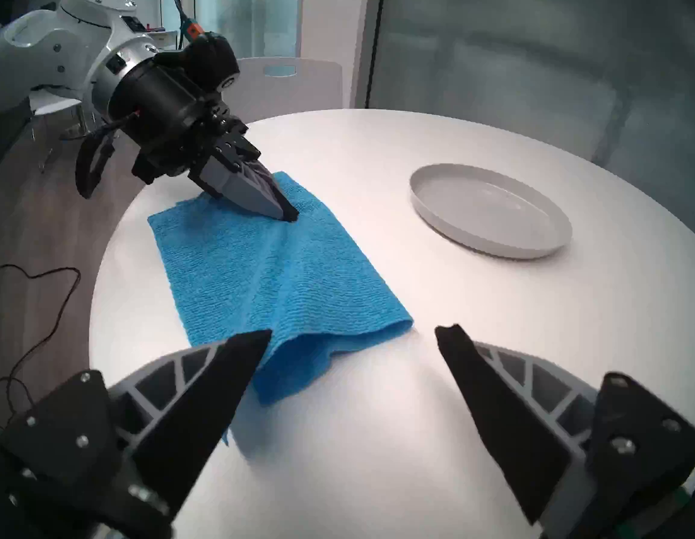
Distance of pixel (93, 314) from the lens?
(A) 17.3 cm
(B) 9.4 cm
A

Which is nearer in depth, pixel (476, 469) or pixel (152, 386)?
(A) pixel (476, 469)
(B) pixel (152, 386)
B

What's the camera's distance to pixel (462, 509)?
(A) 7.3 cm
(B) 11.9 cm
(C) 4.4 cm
B

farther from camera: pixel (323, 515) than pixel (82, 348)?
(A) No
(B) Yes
A

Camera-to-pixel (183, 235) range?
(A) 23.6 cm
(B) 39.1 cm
A

